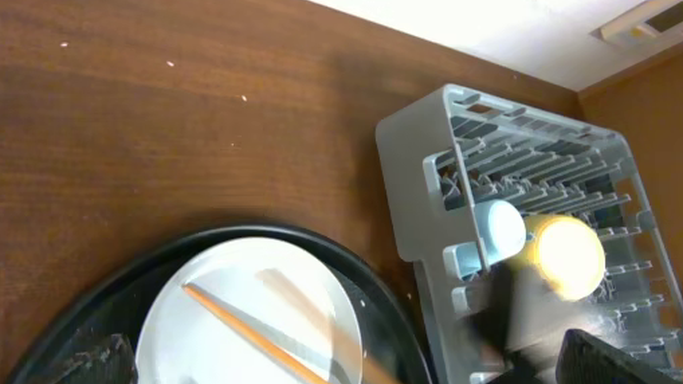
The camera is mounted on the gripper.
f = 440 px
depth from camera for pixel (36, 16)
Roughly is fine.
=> 13 inches.
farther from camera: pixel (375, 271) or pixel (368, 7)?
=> Pixel (368, 7).
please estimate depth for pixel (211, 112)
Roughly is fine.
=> 16 inches.
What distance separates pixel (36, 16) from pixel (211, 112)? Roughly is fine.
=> 6 inches.
